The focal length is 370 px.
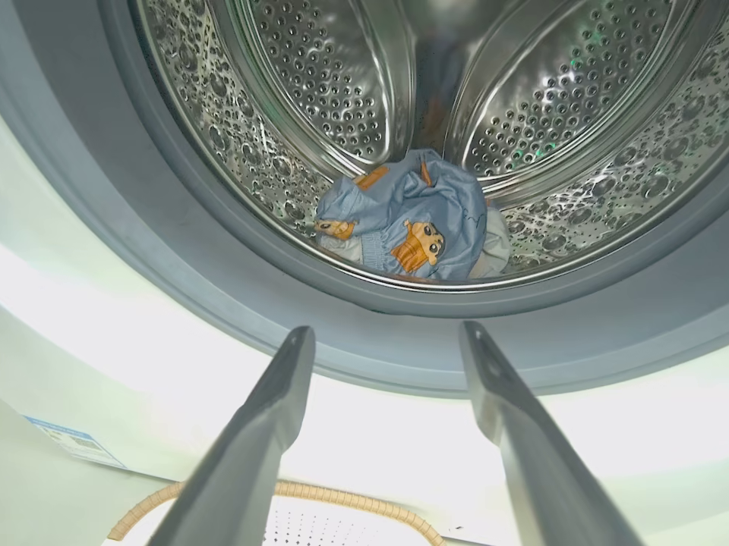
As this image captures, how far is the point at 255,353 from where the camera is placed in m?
0.214

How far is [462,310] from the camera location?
24.7 cm

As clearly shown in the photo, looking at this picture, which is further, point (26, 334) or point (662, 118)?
point (662, 118)

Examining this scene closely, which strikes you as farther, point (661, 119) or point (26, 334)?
point (661, 119)

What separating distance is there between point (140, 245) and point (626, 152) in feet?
1.446

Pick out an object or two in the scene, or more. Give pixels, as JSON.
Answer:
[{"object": "steel drum", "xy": [576, 114]}]

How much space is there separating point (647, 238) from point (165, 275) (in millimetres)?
258

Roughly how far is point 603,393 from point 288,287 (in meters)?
0.187

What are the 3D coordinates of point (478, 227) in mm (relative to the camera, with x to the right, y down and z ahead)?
(104, -42, 336)

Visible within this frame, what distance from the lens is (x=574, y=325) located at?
197 mm

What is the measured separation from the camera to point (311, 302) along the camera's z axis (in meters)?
0.223

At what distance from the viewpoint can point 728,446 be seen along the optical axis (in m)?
0.186

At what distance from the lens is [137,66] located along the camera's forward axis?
169 millimetres

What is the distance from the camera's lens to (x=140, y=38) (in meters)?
0.170

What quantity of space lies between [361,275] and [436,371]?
0.319 ft

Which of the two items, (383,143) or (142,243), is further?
(383,143)

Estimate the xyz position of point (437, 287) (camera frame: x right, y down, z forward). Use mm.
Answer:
(55, 11, 273)

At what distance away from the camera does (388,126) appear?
46.1 cm
